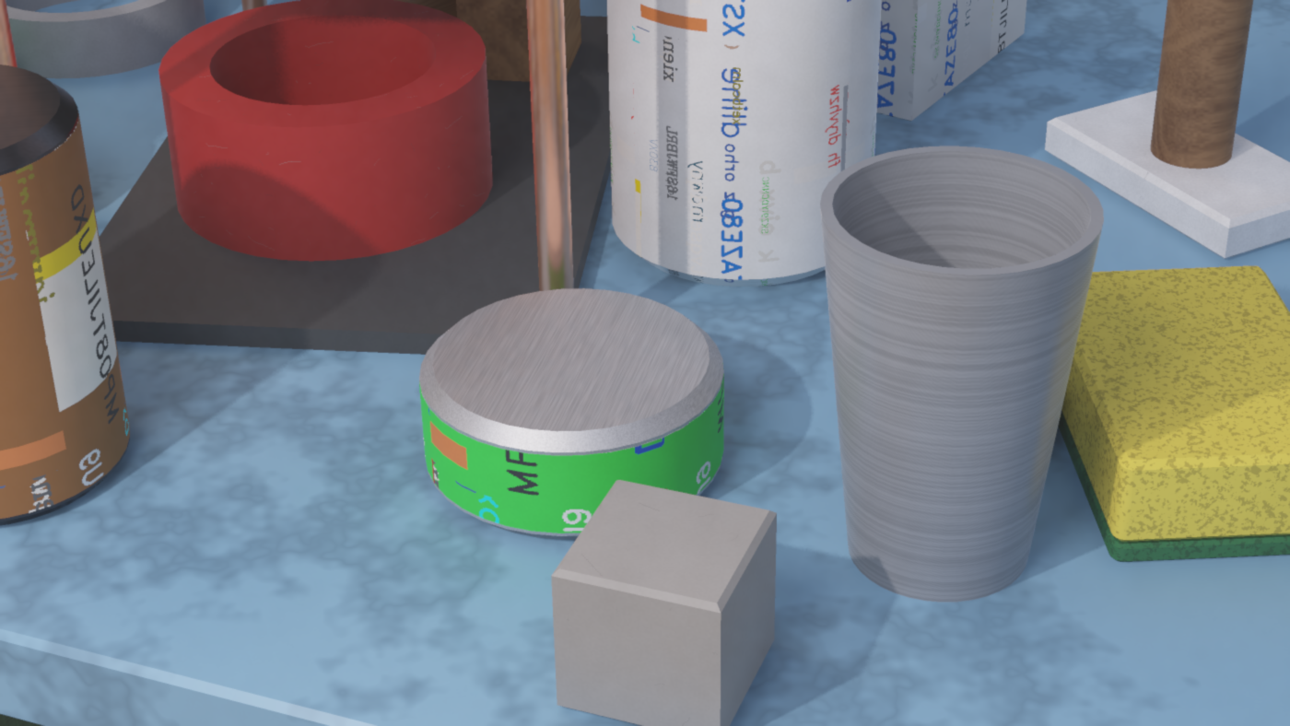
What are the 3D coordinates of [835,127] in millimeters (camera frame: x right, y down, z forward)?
(60, -74, 687)

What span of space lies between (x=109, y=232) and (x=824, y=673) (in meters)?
0.32

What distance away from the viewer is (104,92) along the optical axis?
2.795ft

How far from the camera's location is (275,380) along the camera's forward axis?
26.24 inches

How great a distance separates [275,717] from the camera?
0.54 m

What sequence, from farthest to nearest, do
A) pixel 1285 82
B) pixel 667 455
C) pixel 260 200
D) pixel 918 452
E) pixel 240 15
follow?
pixel 1285 82 → pixel 240 15 → pixel 260 200 → pixel 667 455 → pixel 918 452

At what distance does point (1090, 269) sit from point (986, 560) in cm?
8.3

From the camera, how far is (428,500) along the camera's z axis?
24.04 inches

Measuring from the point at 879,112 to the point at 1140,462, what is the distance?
0.945 feet

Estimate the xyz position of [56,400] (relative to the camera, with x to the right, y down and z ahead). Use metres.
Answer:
(-0.159, 0.010, 0.590)

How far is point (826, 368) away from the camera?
66.8cm

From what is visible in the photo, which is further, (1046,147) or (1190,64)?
(1046,147)

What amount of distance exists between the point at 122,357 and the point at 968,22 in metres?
0.35

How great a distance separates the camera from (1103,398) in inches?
23.28

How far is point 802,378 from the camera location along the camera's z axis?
66.4 centimetres

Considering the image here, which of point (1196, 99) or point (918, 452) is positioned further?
point (1196, 99)

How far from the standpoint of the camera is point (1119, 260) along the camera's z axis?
724 millimetres

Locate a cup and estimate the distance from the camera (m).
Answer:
[952, 356], 0.520 m
